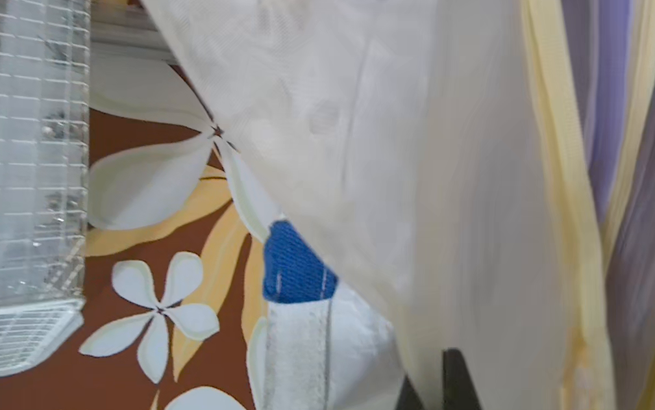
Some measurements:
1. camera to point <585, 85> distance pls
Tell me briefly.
Depth: 4.4 in.
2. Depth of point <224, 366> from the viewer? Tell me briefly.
17.4 in.
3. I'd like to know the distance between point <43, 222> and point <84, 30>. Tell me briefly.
Just about 4.9 in.
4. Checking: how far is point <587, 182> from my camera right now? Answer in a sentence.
I'd say 4.5 in.
